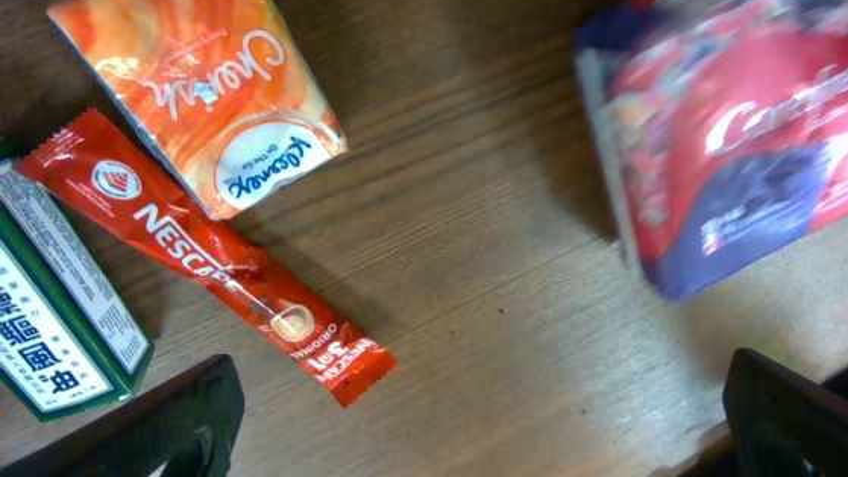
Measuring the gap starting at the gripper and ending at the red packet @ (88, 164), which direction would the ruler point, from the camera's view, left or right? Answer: Left
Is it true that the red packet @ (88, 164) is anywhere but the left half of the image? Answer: No
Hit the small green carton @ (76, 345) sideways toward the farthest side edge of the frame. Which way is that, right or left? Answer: Right
